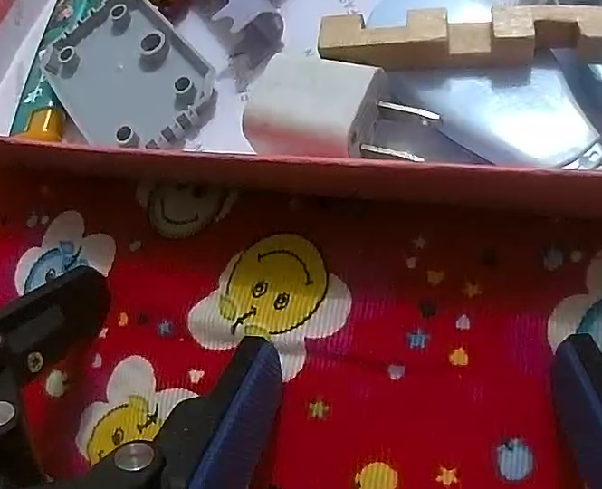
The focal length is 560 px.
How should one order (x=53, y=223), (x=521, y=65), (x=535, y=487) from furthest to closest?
1. (x=53, y=223)
2. (x=521, y=65)
3. (x=535, y=487)

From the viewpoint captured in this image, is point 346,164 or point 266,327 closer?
point 346,164

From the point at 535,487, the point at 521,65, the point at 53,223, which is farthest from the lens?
the point at 53,223

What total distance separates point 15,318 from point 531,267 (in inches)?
4.96

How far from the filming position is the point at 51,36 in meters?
0.195

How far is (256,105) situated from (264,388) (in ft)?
0.213

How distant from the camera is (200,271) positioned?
0.148 meters

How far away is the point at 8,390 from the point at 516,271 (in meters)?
0.117

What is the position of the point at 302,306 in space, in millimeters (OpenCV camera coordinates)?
(0, 15, 137)

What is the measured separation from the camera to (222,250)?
14.9 centimetres

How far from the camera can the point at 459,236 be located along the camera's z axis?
0.433ft

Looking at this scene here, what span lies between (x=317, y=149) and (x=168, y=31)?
0.277 feet

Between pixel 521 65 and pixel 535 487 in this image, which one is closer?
pixel 535 487

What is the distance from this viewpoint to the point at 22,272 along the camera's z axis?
17.0cm

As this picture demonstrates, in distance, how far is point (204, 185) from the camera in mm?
159

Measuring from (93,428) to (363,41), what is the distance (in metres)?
0.124

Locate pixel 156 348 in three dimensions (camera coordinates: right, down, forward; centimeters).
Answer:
(-3.9, 2.7, 14.3)

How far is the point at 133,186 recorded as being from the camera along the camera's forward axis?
0.168 metres

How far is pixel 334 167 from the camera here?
0.116m

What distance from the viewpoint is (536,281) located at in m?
0.123

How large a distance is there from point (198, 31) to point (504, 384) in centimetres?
15.0

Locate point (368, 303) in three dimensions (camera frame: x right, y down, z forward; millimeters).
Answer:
(16, 14, 133)

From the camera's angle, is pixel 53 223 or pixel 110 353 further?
pixel 53 223
